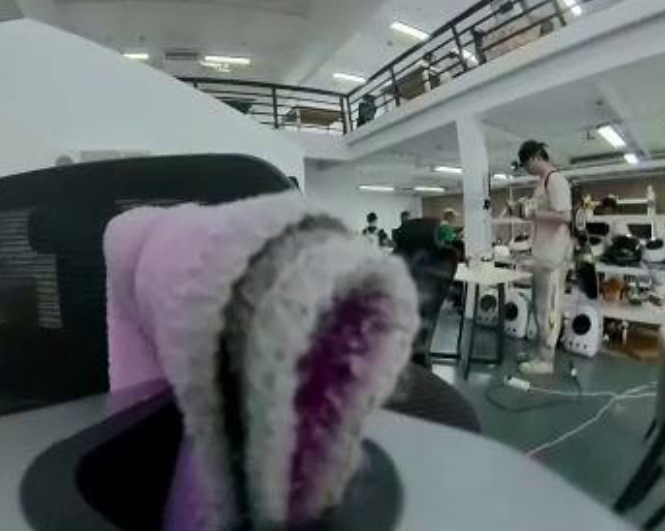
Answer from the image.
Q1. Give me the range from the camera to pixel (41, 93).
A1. 1.56m.

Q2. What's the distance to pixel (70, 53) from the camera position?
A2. 1.66m.

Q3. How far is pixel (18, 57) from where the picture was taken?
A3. 1.33m.

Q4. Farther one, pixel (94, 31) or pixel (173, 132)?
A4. Pixel (94, 31).

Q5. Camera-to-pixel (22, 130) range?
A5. 1.51m.

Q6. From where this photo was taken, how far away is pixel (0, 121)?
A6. 1.36m.

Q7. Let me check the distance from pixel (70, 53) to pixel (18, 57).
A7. 0.60m.

